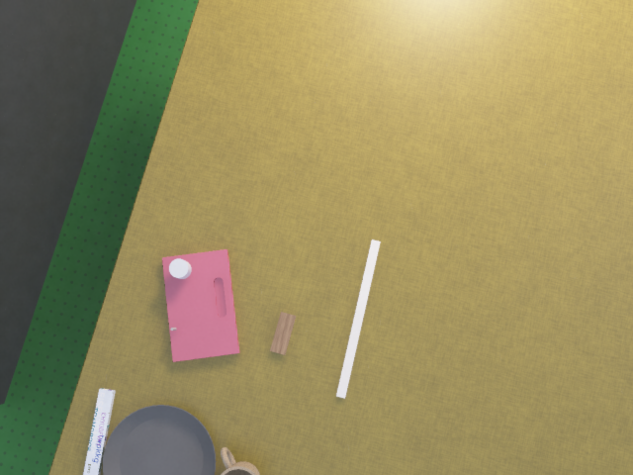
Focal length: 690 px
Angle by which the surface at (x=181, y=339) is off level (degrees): 0
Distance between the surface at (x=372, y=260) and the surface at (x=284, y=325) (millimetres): 188
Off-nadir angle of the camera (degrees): 7
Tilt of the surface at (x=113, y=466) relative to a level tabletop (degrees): 35
